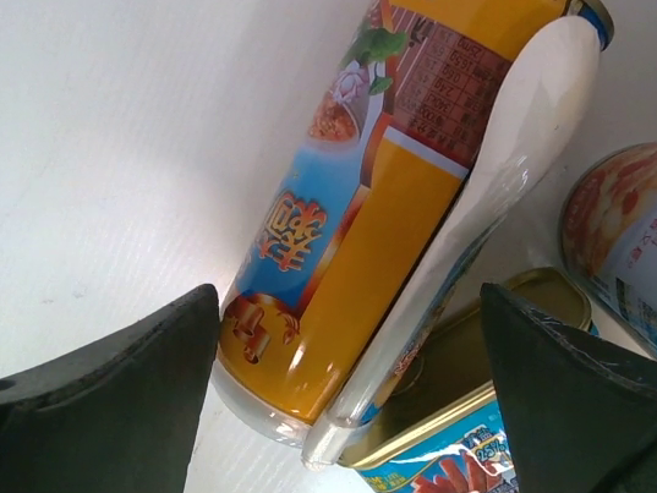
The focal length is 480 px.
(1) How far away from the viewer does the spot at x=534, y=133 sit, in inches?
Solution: 4.1 inches
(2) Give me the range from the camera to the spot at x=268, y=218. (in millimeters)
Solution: 143 millimeters
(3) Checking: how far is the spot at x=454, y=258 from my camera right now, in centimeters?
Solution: 11.8 centimeters
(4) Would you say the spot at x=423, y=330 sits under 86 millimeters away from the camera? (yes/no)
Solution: No
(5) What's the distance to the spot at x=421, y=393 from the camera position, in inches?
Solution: 6.2 inches
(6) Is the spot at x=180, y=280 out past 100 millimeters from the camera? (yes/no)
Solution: Yes
